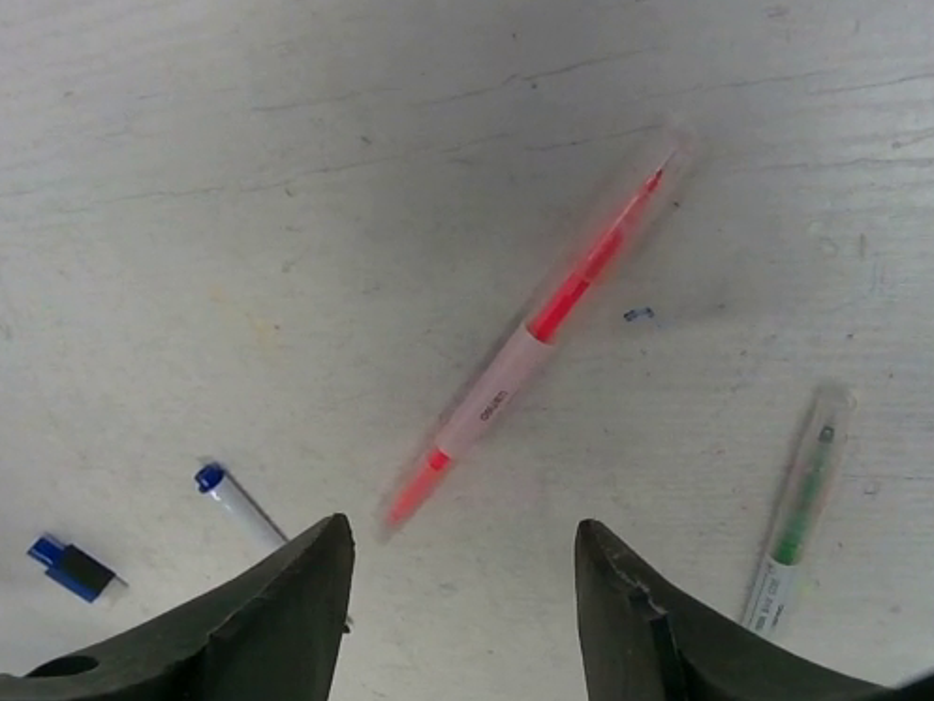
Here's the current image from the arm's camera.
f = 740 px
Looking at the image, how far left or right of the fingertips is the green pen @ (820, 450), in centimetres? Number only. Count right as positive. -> +8.7
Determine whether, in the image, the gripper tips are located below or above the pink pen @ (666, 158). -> Below
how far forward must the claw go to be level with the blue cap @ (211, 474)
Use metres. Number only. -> 0.068
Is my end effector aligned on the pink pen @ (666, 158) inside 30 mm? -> No
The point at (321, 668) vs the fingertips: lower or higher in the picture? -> Lower
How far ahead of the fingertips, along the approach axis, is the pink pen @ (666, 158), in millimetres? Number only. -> 57
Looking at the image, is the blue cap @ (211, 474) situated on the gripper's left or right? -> left
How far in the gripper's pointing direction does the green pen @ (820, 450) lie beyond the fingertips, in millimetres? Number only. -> 35
